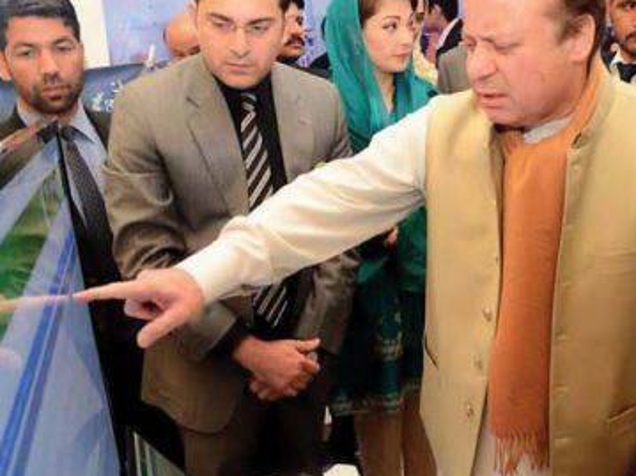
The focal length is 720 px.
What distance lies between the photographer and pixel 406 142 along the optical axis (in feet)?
3.76

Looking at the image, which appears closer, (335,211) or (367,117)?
(335,211)

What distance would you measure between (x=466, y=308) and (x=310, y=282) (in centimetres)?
50

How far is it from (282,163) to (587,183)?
0.63 meters

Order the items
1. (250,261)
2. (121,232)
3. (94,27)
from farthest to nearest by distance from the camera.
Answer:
(94,27) > (121,232) > (250,261)

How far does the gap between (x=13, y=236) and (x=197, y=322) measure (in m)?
0.76

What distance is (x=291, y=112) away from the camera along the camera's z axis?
4.70 ft

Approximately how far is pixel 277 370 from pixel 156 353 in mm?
262

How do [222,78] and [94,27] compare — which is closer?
[222,78]

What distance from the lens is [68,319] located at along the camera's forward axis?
791 mm

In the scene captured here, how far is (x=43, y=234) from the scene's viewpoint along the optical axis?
738mm

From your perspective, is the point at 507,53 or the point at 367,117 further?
the point at 367,117

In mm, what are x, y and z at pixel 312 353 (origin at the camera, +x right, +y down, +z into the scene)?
(-8, 233, 1469)

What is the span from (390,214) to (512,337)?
307 mm

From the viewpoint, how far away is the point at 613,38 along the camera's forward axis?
1761 mm

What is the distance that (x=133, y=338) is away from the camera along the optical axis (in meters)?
1.60

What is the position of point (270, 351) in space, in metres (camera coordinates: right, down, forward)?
(-0.09, 0.22, 1.39)

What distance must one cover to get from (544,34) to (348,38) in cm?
103

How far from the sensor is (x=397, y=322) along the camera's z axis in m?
1.85

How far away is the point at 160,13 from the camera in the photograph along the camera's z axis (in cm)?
355

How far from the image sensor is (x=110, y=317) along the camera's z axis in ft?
4.88

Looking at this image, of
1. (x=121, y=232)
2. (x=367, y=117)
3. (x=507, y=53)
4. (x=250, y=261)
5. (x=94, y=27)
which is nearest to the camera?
(x=507, y=53)

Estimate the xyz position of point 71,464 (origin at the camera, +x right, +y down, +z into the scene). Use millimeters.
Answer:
(-225, 210, 695)
